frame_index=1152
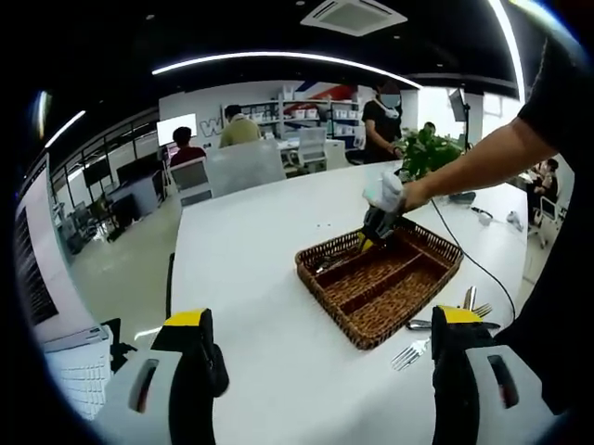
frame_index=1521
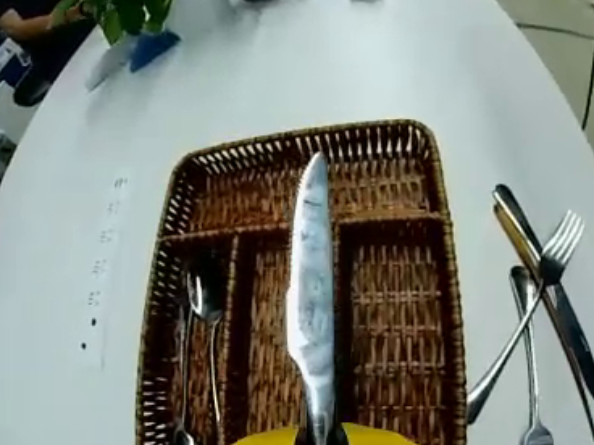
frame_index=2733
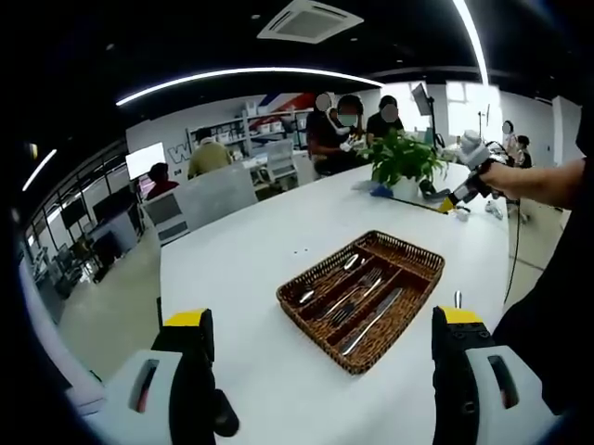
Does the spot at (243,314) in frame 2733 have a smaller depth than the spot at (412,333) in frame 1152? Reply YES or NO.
NO
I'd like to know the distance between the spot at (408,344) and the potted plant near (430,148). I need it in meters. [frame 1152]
0.768
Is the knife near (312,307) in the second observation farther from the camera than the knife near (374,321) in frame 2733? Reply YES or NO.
NO
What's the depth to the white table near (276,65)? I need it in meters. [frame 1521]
0.453
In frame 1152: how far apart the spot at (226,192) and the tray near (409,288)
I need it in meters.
1.049
